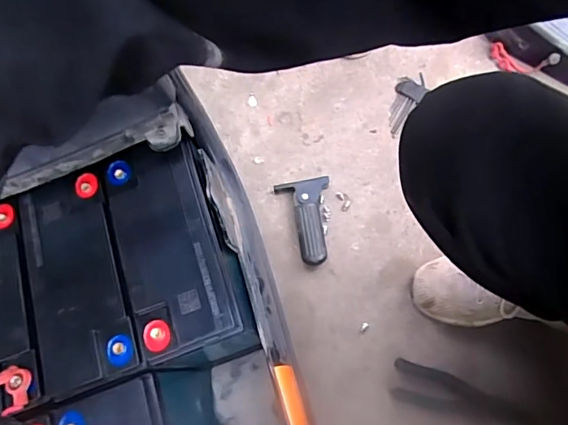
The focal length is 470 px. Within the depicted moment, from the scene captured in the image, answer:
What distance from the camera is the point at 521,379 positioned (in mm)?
614

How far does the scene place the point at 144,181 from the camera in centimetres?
40.1

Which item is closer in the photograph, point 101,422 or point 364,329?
point 101,422

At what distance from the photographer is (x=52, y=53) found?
156 millimetres

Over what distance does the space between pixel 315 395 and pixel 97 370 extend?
35.3cm

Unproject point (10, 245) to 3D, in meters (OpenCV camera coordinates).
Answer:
(-0.225, 0.027, 0.397)

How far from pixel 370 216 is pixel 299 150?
16.1 cm

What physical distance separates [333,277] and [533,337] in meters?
0.285

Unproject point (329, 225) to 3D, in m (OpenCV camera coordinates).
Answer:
(0.071, 0.021, 0.724)

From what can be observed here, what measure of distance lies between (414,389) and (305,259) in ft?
0.763

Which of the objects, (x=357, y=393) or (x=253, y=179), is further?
(x=253, y=179)

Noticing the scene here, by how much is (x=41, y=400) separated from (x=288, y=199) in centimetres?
45.5

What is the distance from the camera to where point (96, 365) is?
1.161 feet

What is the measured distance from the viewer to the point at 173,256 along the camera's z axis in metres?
0.367

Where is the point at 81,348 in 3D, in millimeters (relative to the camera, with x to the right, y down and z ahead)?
(-152, 102, 360)

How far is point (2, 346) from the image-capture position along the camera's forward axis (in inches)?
14.37

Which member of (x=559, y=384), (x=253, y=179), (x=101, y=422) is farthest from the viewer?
(x=253, y=179)

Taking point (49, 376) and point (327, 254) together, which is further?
point (327, 254)

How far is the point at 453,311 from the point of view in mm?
636

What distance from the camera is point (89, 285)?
14.62 inches

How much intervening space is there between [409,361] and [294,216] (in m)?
0.265

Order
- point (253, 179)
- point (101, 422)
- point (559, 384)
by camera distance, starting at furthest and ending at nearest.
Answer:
point (253, 179), point (559, 384), point (101, 422)

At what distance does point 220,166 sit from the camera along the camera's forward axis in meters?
0.447
